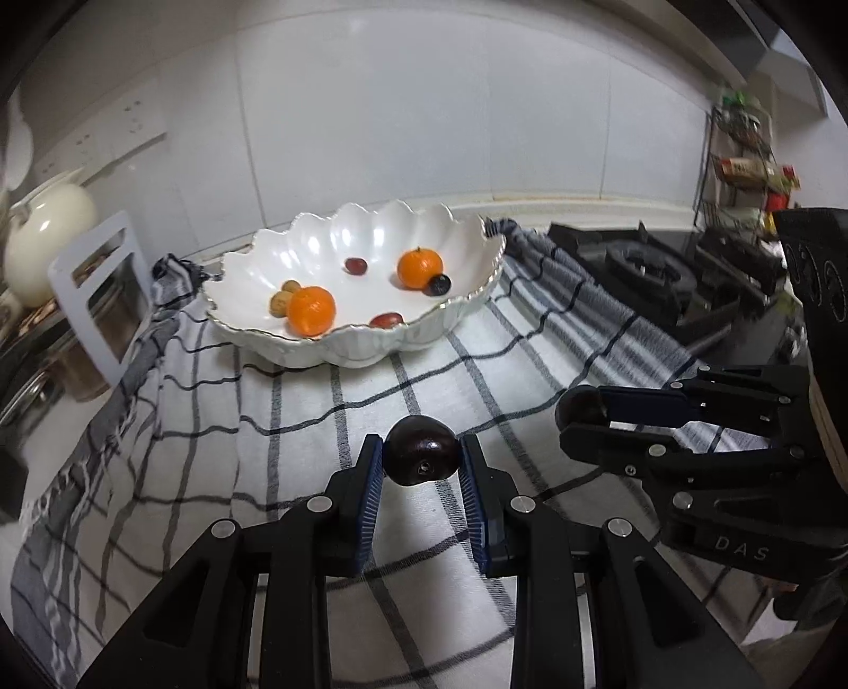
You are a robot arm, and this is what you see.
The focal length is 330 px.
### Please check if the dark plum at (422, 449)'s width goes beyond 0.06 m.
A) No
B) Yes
A)

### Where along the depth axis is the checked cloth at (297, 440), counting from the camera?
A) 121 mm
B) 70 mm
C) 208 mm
C)

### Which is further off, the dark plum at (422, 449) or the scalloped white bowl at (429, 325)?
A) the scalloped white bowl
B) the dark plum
A)

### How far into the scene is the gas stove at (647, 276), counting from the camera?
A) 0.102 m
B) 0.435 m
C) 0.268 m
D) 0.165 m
C)

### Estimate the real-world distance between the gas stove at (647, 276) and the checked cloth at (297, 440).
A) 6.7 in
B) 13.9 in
B)

